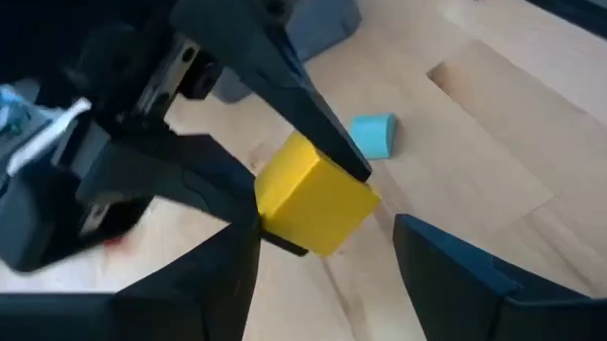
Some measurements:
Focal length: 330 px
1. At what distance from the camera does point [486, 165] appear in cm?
20.7
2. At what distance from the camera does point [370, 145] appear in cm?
24.1
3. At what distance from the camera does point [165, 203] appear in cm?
34.6
